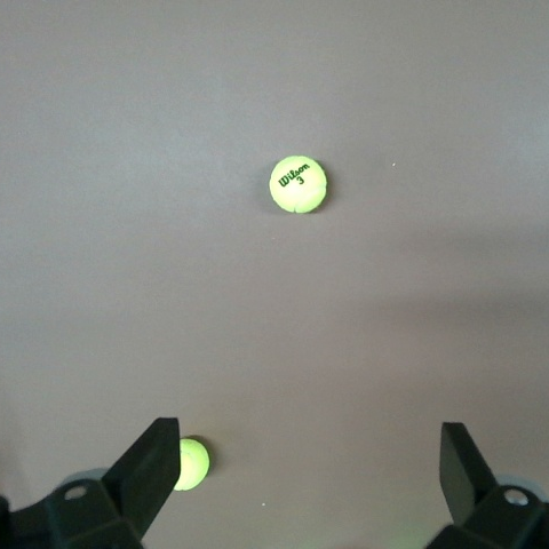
forward distance from the jaw tips along the gripper's pointing direction to the tennis ball at (297, 182)	36.4 centimetres.
hand lateral shift for the tennis ball at (297, 182)	3.8 centimetres left.
TCP vertical move in camera frame for the tennis ball at (297, 182)	Up.
